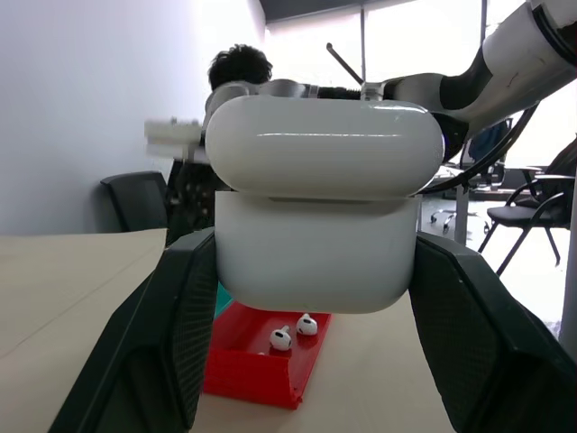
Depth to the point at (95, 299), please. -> 17.2 inches
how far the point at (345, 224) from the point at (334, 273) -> 0.5 inches
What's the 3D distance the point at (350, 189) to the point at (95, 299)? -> 17.7 inches
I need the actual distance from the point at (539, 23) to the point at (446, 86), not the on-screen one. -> 3.0 inches
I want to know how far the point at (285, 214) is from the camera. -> 3.3 inches
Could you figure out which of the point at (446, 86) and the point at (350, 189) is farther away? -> the point at (446, 86)
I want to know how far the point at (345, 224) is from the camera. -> 3.3 inches
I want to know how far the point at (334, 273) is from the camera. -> 3.3 inches
